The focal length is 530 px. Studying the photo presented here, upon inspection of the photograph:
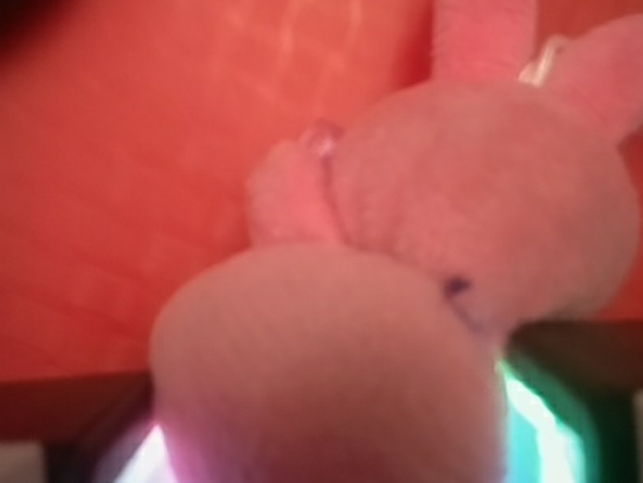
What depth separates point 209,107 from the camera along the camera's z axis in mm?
79

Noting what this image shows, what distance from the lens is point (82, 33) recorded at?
0.076m

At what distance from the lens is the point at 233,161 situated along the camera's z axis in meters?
0.080

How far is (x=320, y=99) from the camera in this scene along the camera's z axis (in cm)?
8.1

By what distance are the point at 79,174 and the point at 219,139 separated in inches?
0.83

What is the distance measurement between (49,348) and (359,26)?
0.068 metres

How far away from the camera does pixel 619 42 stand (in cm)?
7.1

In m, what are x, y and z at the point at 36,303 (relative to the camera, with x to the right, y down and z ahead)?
(-0.043, 0.009, 0.079)

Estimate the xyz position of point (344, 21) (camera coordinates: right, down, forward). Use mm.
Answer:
(4, -34, 80)

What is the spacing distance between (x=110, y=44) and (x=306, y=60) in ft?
0.095

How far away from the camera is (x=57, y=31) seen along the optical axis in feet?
0.248

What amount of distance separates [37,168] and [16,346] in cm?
2.7

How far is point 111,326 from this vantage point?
80 millimetres

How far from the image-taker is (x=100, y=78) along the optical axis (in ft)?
0.253

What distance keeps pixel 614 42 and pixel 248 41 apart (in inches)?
2.09

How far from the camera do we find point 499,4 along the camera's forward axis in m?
0.069

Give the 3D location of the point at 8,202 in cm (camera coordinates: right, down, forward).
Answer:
(-4.6, -0.6, 7.7)
